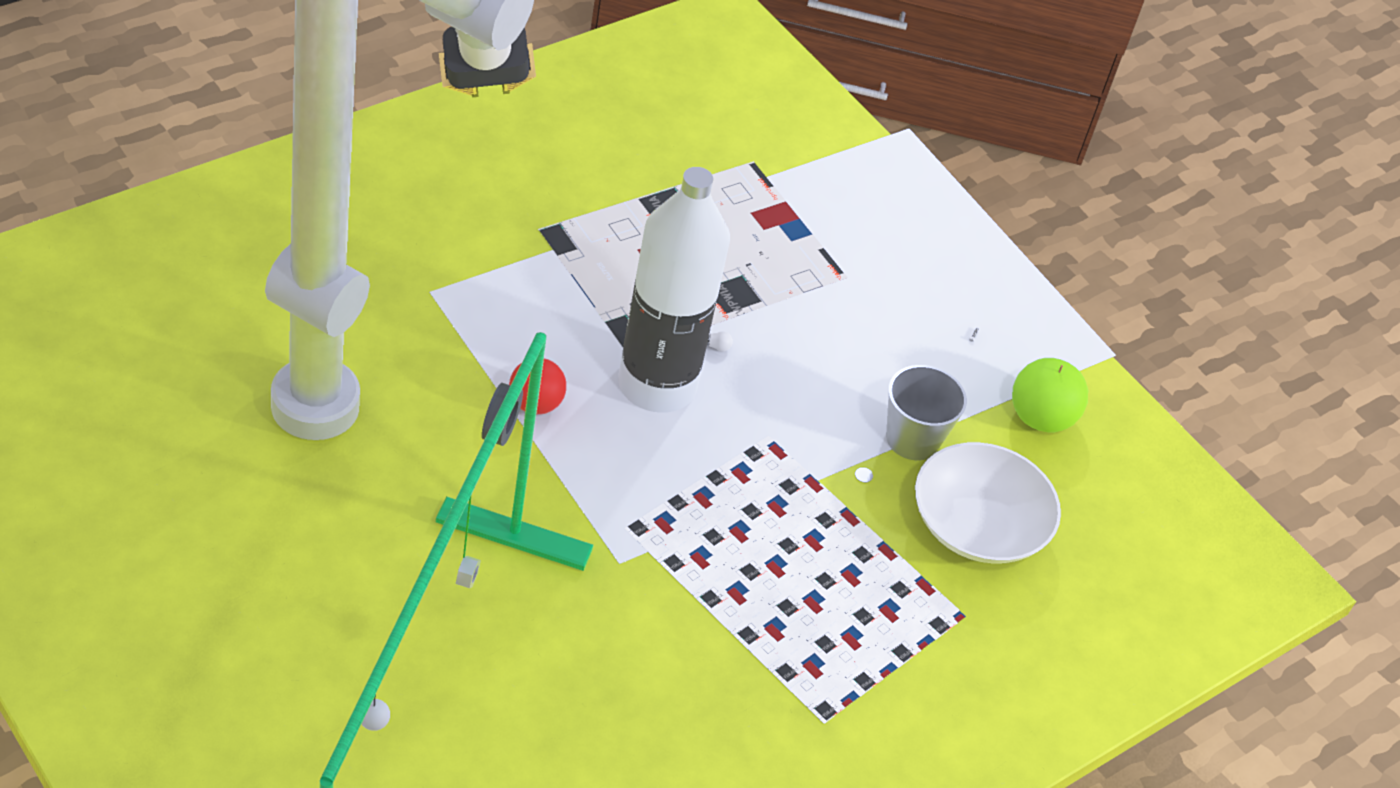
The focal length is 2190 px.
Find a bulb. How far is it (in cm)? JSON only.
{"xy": [720, 341], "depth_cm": 243.3}
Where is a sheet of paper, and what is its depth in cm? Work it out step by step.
Position in the image: (796, 577)
Opposite edges: (700, 479), (894, 669)
Apparent size = √((894 - 700)² + (669 - 479)²) = 272 px
Physical size ≈ 29.4 cm
Depth = focal length · physical size / apparent size = 2190 · 29.4 / 272 = 236.7 cm
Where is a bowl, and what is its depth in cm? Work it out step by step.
Position in the image: (987, 502)
Opposite edges: (917, 503), (1058, 503)
Apparent size = 1058 - 917 = 141 px
Physical size ≈ 15.1 cm
Depth = focal length · physical size / apparent size = 2190 · 15.1 / 141 = 234.5 cm
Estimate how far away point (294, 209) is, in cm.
207.4
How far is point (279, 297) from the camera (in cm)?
215.7
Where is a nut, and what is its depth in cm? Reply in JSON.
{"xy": [468, 572], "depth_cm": 197.2}
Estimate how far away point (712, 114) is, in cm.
270.5
